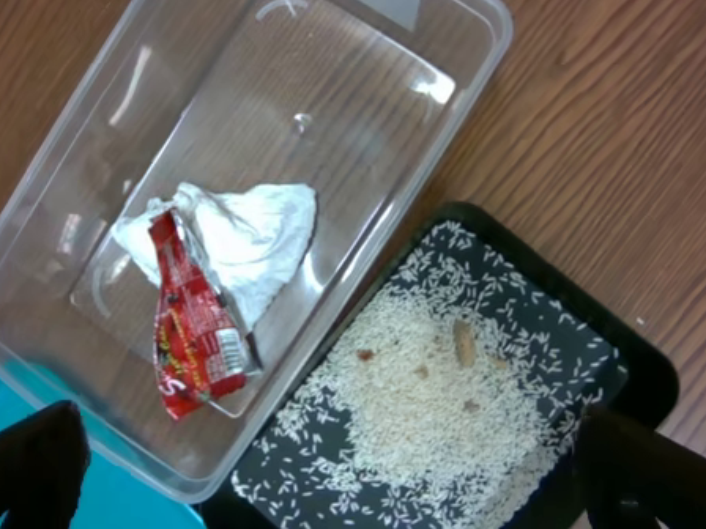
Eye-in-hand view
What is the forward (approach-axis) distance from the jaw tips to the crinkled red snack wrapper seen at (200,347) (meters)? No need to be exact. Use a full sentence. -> The remaining forward travel before the fingers are even with the crinkled red snack wrapper seen at (200,347) is 0.21 meters.
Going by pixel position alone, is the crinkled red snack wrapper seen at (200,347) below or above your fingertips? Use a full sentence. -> The crinkled red snack wrapper seen at (200,347) appears above the fingertips in the picture.
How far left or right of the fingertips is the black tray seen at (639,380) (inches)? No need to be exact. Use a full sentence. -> Lining my fingers up with the black tray seen at (639,380) takes a sideways move of 8 inches right.
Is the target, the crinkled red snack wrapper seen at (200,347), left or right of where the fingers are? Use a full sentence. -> To bring the tool in line with the crinkled red snack wrapper seen at (200,347), nudge it left.
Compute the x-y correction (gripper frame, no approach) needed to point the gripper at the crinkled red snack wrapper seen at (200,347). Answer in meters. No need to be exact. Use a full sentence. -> The sideways and vertical offset from the gripper's axis to the crinkled red snack wrapper seen at (200,347) is 0.09 meters left and 0.14 meters down.
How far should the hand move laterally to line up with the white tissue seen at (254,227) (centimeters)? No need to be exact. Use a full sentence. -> Compared with the fingertips, the white tissue seen at (254,227) sits off to the side by 5 centimeters left.
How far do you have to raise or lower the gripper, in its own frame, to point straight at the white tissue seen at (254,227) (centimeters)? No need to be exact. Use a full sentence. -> The up/down move of the end effector in its own frame that lines it up with the white tissue seen at (254,227) is 6 centimeters down.
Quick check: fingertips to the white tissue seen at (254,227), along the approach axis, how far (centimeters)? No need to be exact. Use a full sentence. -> Counting only the direction the gripper points, the white tissue seen at (254,227) is ahead of the jaw tips by 25 centimeters.
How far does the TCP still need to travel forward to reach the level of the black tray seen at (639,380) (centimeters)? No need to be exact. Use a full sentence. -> Along the tool axis, the black tray seen at (639,380) sits beyond the tool tip by 20 centimeters.
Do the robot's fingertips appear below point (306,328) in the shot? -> Yes.
